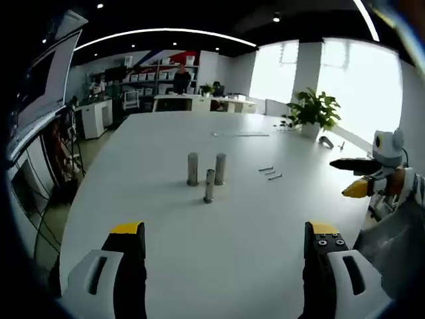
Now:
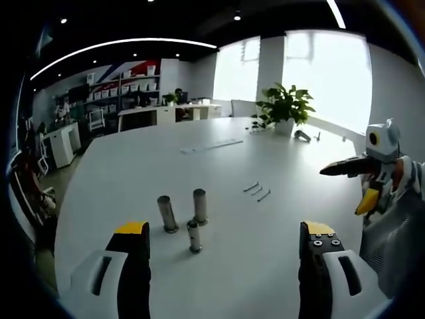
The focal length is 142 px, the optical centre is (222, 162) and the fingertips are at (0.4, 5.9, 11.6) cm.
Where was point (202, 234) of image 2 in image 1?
[216, 190]
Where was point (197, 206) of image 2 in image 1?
[217, 168]
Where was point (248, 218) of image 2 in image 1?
[257, 189]
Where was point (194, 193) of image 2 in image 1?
[217, 156]
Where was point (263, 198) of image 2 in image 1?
[274, 178]
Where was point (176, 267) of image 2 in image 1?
[189, 209]
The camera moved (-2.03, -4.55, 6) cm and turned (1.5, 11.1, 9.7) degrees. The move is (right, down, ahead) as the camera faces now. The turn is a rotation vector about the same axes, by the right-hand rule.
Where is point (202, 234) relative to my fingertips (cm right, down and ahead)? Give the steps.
In image 1: (216, 190)
Lens distortion: too large to triangulate
Depth by eye ≈ 20.5 cm
Right of the camera ≈ -3.2 cm
Down from the camera ≈ 11.5 cm
From the fingertips = (right, down, depth) − fingertips = (-3.2, 11.5, 20.5) − (0.4, 5.9, 11.6) = (-3.6, 5.6, 8.9) cm
Between the fingers? no
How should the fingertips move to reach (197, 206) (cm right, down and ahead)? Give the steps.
In image 1: (217, 168)
Lens distortion: too large to triangulate
Depth by eye ≈ 20.6 cm
Right of the camera ≈ -3.8 cm
Down from the camera ≈ 6.6 cm
From the fingertips = (right, down, depth) − fingertips = (-3.8, 6.6, 20.6) − (0.4, 5.9, 11.6) = (-4.2, 0.7, 9.0) cm
Between the fingers? no
